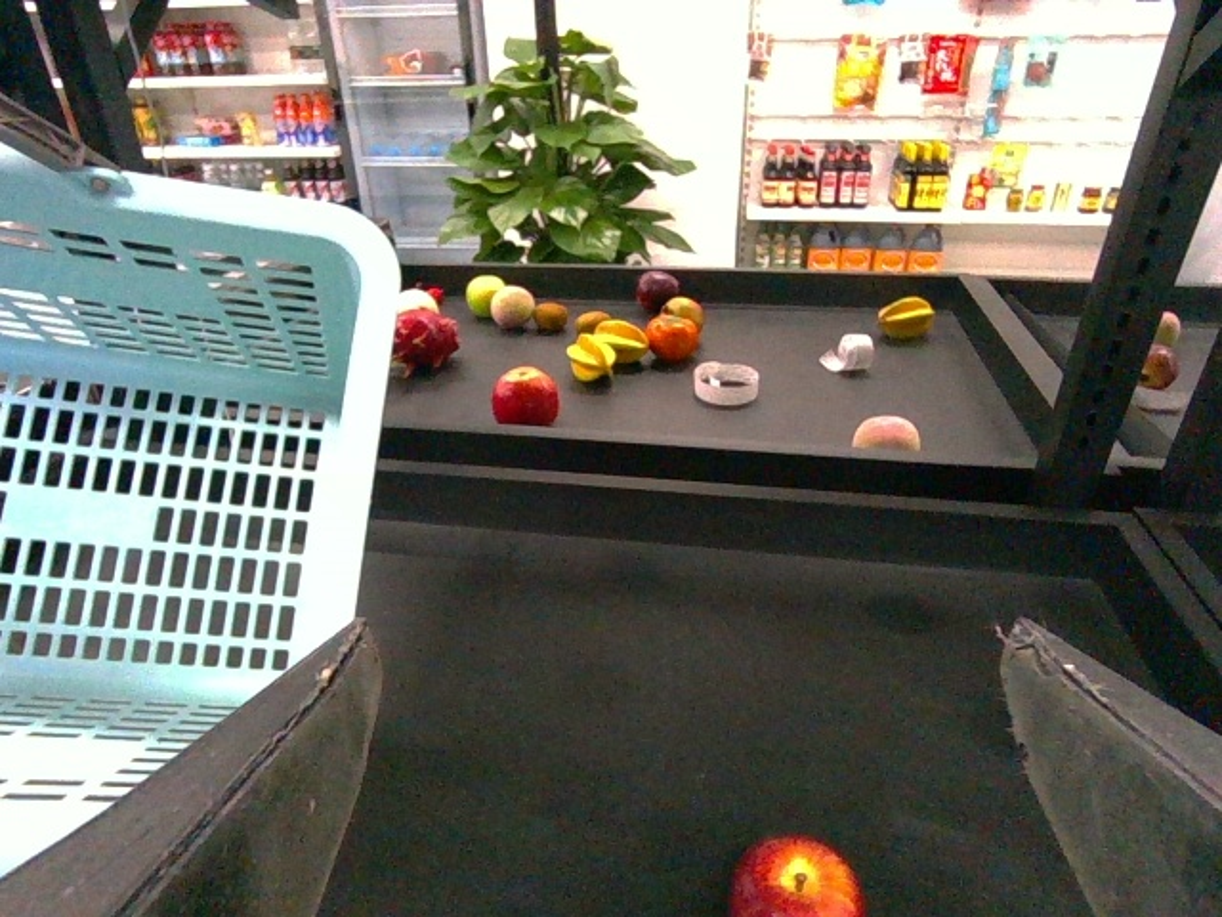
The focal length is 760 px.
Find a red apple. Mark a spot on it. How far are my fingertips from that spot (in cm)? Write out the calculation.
Where the fingertips would meet: at (672, 639), depth ≈ 10.0 cm
Red apple: at (791, 877), depth ≈ 45.6 cm
Ahead = object depth − fingertip depth = 45.6 − 10.0 = 35.6 cm
Right of the fingertips ≈ 10.0 cm
Down from the fingertips ≈ 22.5 cm
Total distance = √(ahead² + right² + down²) = √(35.6² + 10.0² + 22.5²) = 43.3 cm
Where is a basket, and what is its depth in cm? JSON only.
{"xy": [197, 335], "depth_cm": 41.6}
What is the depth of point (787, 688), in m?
0.657
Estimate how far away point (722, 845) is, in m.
0.532
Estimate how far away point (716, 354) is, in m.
1.297
